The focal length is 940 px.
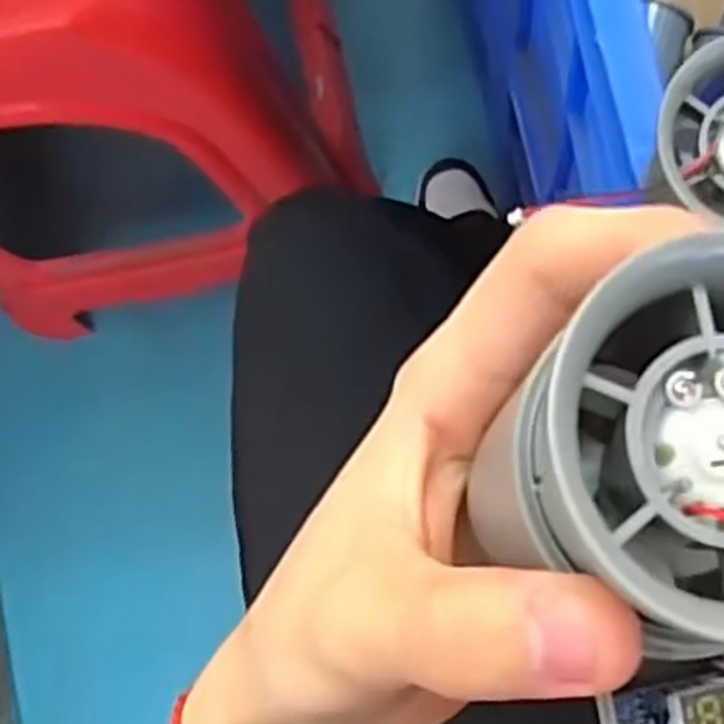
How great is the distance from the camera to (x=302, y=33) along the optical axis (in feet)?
2.85

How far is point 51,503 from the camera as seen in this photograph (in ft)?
3.35

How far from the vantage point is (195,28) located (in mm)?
630

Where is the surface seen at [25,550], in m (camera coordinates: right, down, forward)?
(-0.336, 0.197, 1.017)

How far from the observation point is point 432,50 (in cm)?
102.8

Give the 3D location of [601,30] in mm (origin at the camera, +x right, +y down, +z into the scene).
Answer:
(81, -110, 317)

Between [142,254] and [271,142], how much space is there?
0.744 feet

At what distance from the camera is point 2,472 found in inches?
40.10

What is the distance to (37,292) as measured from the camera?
2.895 ft

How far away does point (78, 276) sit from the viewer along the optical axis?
0.89 meters

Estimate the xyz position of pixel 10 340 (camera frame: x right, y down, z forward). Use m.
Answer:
(-0.338, -0.015, 1.010)

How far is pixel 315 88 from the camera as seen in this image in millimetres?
874

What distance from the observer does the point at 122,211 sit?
3.985ft
